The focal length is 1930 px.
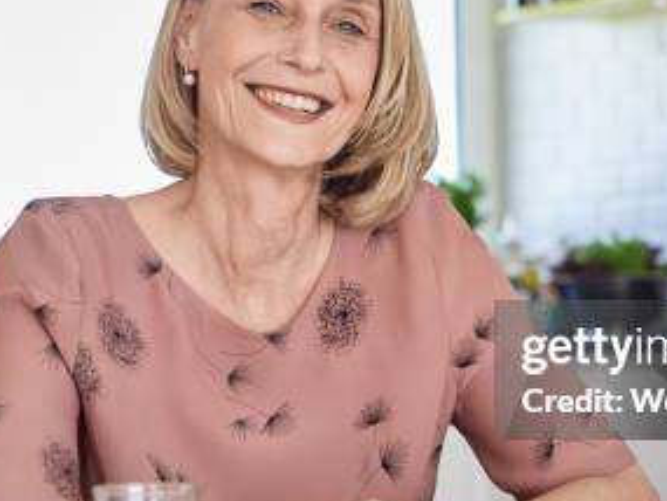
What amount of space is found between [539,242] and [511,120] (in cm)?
43

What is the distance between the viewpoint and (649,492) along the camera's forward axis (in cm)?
174

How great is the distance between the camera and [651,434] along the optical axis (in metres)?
4.01

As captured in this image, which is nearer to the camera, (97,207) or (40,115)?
(97,207)

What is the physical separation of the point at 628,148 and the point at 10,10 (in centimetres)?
180

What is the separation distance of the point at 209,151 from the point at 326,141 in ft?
0.43

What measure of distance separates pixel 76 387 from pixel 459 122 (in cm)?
444

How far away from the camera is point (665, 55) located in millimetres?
5471

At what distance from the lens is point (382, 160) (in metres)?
1.96

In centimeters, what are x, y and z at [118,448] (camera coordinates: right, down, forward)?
(-20, 18, 176)

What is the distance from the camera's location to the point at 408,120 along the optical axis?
197 centimetres

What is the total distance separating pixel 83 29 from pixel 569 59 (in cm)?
151

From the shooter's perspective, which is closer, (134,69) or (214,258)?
(214,258)

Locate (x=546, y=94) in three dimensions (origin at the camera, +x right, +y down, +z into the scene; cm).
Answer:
(66, -48, 594)

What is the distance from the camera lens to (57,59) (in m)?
5.25

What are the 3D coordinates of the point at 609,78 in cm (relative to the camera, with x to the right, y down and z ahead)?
(82, -51, 569)

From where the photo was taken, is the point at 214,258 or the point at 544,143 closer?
the point at 214,258

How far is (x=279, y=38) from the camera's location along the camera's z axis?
1876 mm

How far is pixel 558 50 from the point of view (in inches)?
232

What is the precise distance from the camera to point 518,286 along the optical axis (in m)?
5.11

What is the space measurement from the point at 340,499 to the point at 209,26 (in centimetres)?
49
